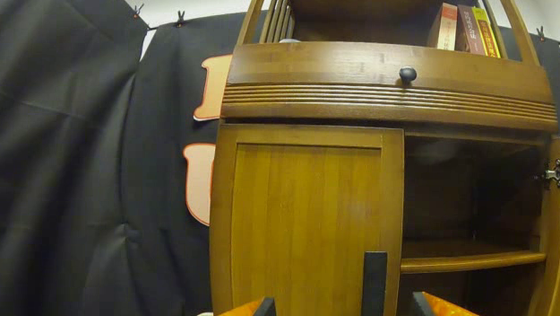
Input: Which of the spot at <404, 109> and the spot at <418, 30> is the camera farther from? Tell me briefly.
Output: Probably the spot at <418, 30>.
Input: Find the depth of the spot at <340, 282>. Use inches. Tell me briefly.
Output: Depth: 14.6 inches.
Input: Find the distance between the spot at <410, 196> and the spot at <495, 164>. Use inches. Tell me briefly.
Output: 9.4 inches
